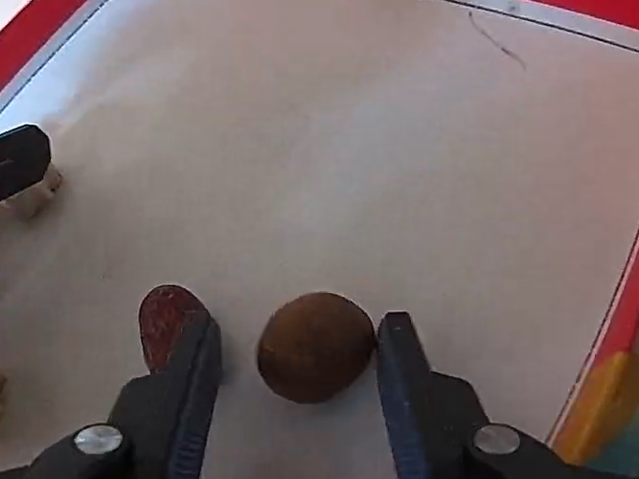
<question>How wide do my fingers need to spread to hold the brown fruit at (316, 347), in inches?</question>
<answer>1.0</answer>
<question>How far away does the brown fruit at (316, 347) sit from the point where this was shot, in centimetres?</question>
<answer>11.6</answer>
